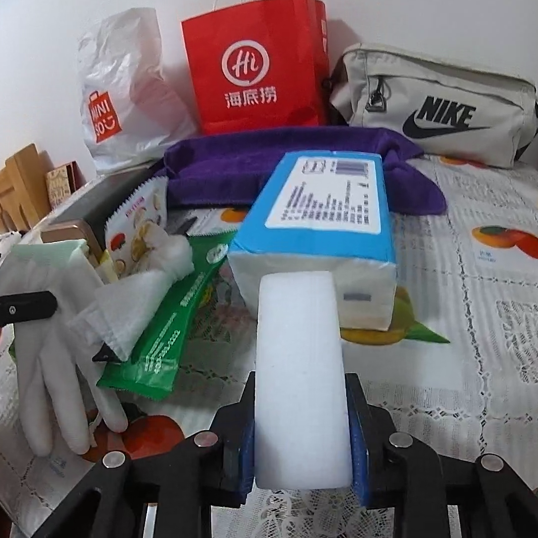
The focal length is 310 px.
the depth at the knotted white plastic bag at (132, 112)? Round it. Don't use digits. forty centimetres
Which would the camera see as farther away: the white sponge block or the purple towel at (215, 177)? the purple towel
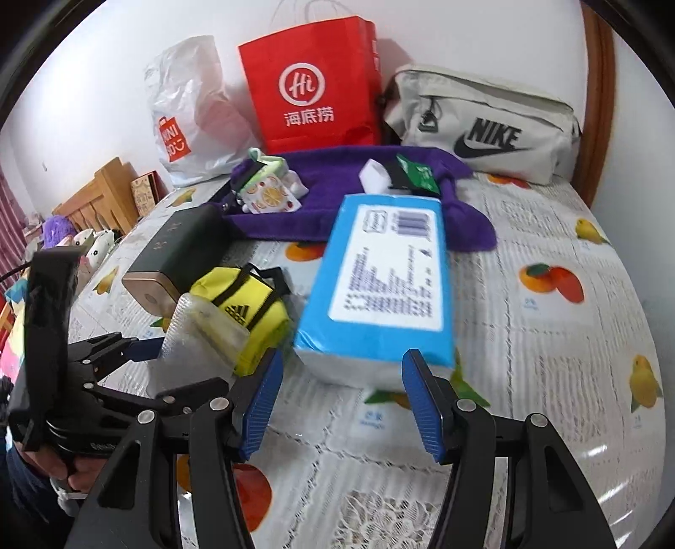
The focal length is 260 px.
the depth at the purple towel at (329, 172)? Round it. Don't use digits. forty centimetres
Which would the camera see as farther away: the yellow mini bag or the blue rectangular tissue pack? the yellow mini bag
